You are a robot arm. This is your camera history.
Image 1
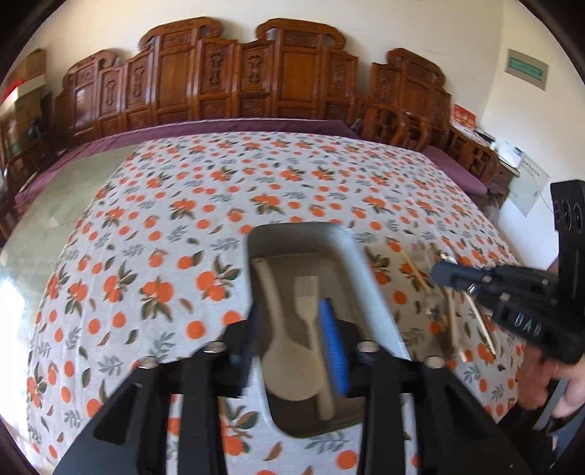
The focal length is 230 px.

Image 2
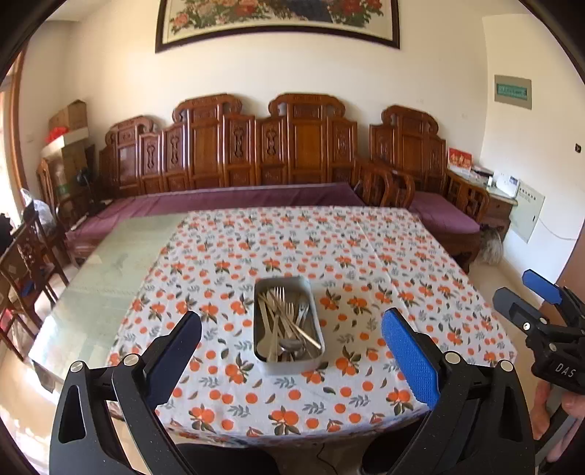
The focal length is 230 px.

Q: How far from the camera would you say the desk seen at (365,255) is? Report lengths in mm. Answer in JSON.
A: {"result_mm": 660}
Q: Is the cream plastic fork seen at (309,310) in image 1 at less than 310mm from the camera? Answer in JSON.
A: {"result": true}
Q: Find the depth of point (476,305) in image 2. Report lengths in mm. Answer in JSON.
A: {"result_mm": 467}
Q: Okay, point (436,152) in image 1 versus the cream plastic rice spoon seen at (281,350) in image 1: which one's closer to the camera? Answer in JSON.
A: {"result": "cream plastic rice spoon seen at (281,350) in image 1"}
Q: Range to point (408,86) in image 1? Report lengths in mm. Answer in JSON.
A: {"result_mm": 1046}
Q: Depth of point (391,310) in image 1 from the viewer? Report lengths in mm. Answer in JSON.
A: {"result_mm": 250}
